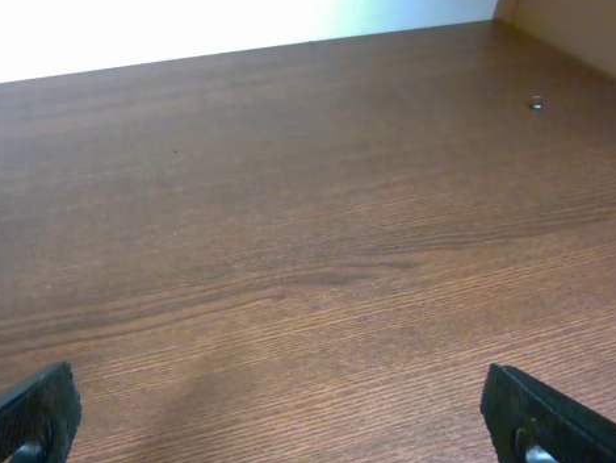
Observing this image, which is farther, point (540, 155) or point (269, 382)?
point (540, 155)

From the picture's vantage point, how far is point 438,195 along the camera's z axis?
363 mm

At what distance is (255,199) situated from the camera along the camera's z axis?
1.164 ft

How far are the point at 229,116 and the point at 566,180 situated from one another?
1.072ft

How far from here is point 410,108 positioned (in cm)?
46.9

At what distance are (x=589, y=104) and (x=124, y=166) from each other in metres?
0.50

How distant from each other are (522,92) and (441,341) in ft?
1.20

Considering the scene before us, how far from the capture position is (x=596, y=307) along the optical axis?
0.28 meters

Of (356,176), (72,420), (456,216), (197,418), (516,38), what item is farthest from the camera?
(516,38)

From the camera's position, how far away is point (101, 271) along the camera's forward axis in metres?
0.29

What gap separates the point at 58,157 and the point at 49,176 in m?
0.03

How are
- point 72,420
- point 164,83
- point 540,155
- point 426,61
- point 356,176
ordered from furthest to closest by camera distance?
1. point 426,61
2. point 164,83
3. point 540,155
4. point 356,176
5. point 72,420

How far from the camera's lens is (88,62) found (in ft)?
1.75

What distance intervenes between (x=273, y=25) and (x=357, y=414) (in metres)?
0.52

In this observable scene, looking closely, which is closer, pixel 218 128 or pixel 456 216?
pixel 456 216

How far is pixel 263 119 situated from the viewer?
448 mm

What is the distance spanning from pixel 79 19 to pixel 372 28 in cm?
39.8

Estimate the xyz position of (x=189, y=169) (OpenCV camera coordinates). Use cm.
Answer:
(-10.8, -5.7, 38.4)

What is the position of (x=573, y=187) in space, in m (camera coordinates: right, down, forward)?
(0.226, -0.038, 0.375)

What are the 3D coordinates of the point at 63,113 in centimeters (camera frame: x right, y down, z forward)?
(-26.9, -13.0, 45.2)

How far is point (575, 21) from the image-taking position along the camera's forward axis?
1.883 ft

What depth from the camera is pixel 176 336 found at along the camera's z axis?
259 mm

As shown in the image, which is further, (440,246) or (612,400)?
(440,246)
